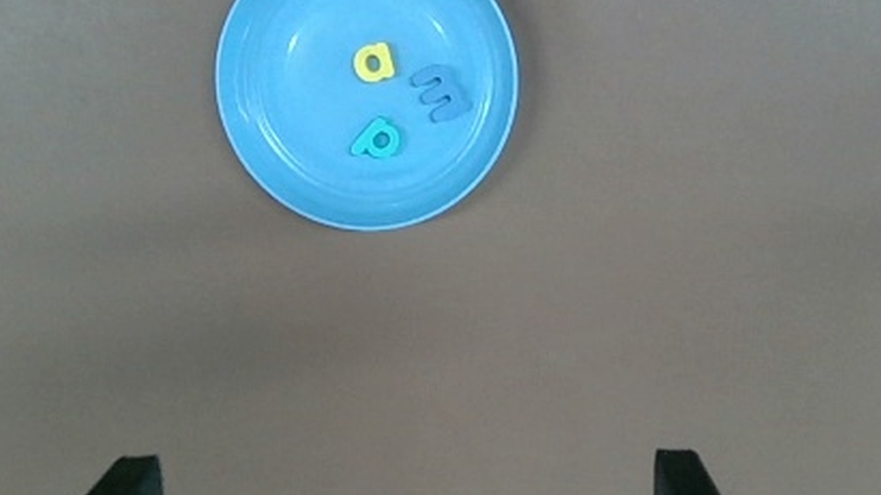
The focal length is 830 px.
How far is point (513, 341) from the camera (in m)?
0.591
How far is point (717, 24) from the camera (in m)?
0.555
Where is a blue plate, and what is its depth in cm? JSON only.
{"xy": [356, 146], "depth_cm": 56.4}
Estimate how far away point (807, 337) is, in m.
0.587
